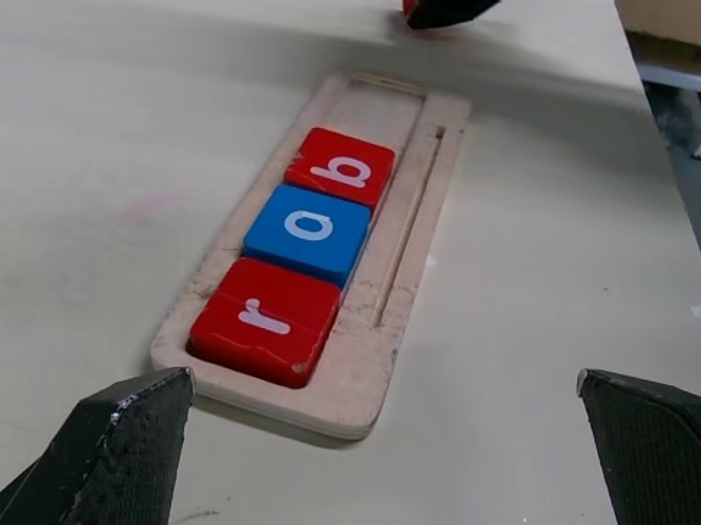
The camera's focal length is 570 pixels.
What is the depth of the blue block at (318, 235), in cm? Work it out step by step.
Real span ≈ 3.3 cm
Edge pixels: (259, 216), (360, 249)
Apparent span = √((360 − 259)² + (249 − 216)²) = 106 px
Distance = focal length × real span ÷ apparent span = 570 × 3.3 ÷ 106 = 17.7 cm
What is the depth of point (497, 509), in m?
0.138
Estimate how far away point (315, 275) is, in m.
0.166
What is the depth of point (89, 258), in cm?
17.3
